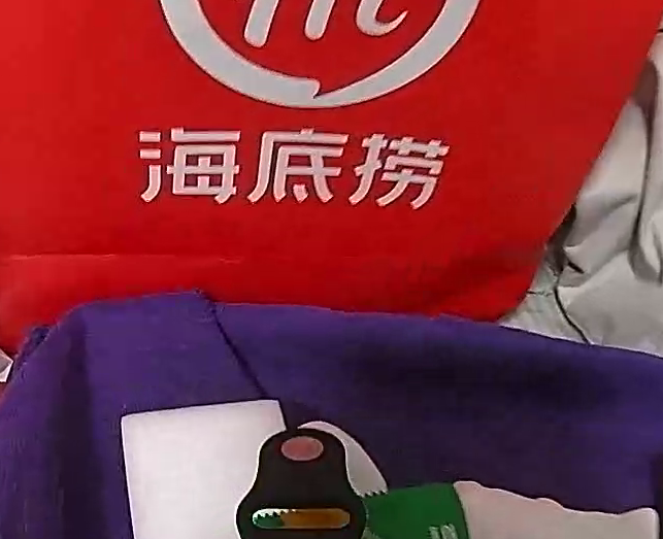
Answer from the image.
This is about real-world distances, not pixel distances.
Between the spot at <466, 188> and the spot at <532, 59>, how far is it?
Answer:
~2.1 inches.
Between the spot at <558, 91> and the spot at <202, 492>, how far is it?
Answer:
~6.6 inches.
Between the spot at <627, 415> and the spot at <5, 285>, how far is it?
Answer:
~10.3 inches.
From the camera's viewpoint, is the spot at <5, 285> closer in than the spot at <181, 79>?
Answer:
No.
